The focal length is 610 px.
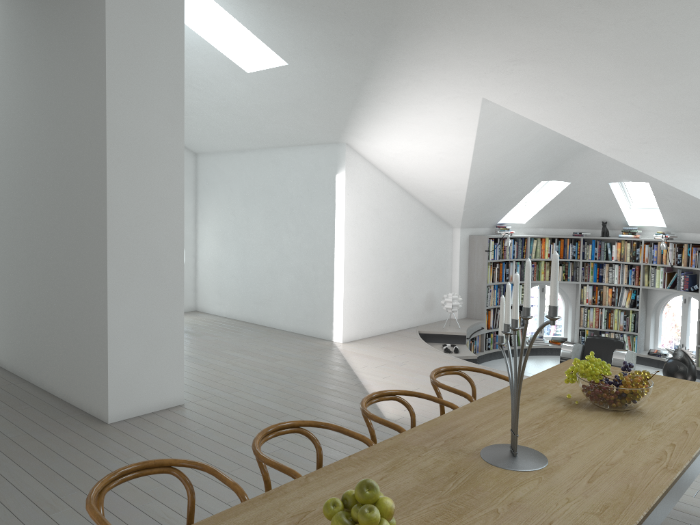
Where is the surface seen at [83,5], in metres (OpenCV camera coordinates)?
(-2.18, -1.95, 4.95)

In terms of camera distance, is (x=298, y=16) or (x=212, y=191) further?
(x=212, y=191)

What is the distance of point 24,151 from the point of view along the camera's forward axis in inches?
232

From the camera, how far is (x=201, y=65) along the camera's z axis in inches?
272

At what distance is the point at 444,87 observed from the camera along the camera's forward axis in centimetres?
584

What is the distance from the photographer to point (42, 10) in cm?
550

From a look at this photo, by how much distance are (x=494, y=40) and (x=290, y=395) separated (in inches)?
143

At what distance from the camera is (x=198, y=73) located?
23.4ft

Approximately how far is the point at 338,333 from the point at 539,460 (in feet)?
18.7

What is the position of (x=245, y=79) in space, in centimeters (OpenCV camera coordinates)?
(-120, -188, 693)

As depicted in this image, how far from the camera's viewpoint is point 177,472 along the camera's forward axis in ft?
8.29

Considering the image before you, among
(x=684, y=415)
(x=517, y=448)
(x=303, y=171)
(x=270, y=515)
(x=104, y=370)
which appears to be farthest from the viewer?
(x=303, y=171)

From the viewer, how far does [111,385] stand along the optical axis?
492 cm

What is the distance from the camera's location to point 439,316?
9640 millimetres

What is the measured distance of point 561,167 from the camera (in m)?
8.89

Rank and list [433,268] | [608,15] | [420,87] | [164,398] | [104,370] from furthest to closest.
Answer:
[433,268] → [420,87] → [164,398] → [104,370] → [608,15]

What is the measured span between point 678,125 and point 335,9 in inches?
125

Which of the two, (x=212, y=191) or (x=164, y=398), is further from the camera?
(x=212, y=191)

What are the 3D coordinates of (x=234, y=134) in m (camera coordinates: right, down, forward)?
(-1.66, -1.57, 8.66)

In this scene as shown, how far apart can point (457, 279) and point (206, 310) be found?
4.15m

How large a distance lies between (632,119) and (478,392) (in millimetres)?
2915

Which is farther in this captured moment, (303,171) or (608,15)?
(303,171)

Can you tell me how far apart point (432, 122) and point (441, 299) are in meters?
3.40
